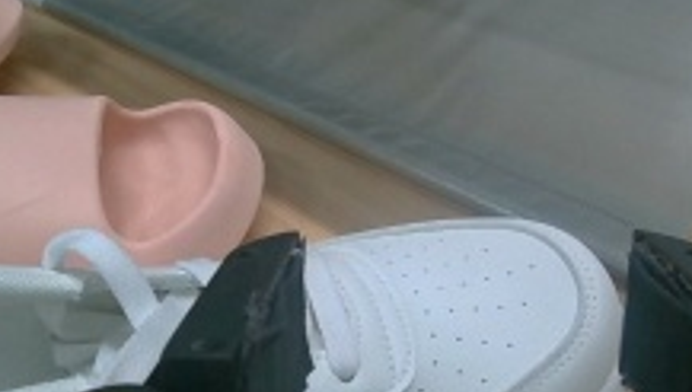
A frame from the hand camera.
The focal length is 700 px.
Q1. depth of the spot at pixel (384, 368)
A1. 17.0 cm

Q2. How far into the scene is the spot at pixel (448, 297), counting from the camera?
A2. 19.1 cm

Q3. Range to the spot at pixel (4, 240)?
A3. 24.2 cm

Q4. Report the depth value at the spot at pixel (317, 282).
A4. 18.9 cm

